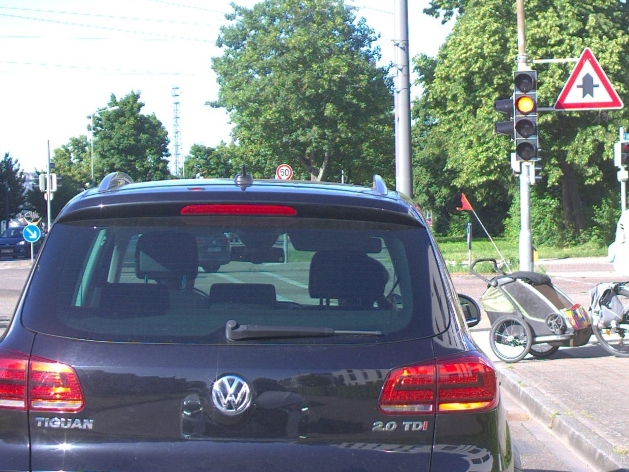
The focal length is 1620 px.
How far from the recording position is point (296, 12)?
228 ft

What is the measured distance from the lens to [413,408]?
4.79 metres

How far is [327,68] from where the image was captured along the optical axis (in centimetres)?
6954

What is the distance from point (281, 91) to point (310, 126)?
2.27 metres

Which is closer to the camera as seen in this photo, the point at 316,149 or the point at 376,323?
the point at 376,323

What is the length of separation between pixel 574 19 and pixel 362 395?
45858 mm

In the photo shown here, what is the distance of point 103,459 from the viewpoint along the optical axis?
4.72m

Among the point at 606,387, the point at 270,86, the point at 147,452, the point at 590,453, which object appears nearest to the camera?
the point at 147,452

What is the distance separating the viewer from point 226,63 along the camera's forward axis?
7014 cm

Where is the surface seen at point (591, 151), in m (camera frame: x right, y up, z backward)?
(8.41, 2.54, -48.97)

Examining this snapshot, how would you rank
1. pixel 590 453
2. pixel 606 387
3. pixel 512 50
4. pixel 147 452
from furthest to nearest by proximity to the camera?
1. pixel 512 50
2. pixel 606 387
3. pixel 590 453
4. pixel 147 452

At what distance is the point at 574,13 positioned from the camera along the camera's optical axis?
165 ft

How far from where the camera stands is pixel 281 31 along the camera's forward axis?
224 feet

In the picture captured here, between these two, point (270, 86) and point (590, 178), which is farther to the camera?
point (270, 86)

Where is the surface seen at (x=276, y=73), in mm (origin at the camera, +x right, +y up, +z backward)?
(-1591, 6785, -67998)

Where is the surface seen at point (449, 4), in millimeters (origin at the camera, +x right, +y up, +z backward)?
(4393, 7490, -52690)

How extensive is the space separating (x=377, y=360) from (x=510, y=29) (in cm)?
4552

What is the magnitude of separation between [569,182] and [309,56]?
20002mm

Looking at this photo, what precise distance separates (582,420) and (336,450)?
23.5 ft

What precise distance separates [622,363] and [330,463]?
1181 cm

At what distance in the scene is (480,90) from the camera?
51957 millimetres

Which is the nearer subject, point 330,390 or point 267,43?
point 330,390

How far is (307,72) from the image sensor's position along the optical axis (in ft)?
217
